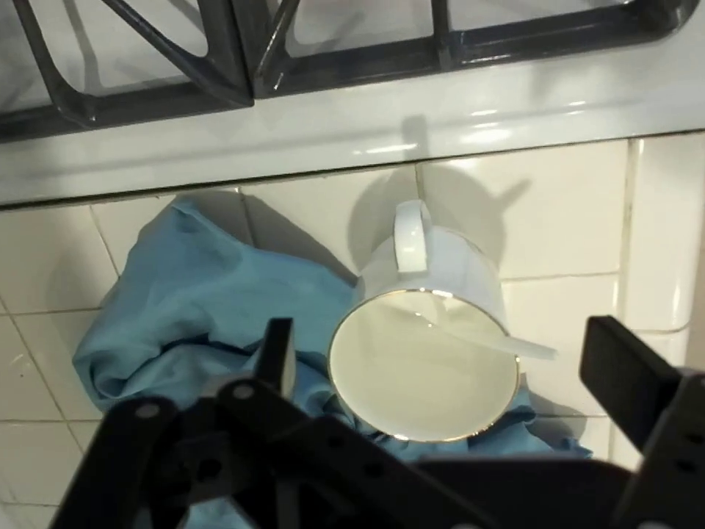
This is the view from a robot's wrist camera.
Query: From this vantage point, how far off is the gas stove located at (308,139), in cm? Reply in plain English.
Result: The range from the camera to the gas stove located at (308,139) is 31.4 cm.
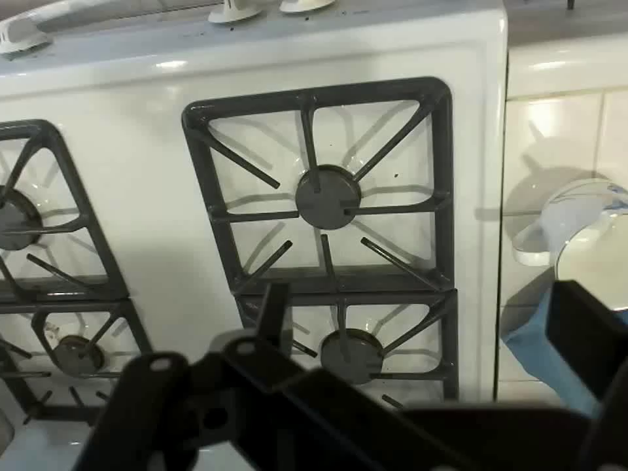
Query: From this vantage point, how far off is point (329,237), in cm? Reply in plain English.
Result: The range from the camera to point (329,237) is 52.2 cm.
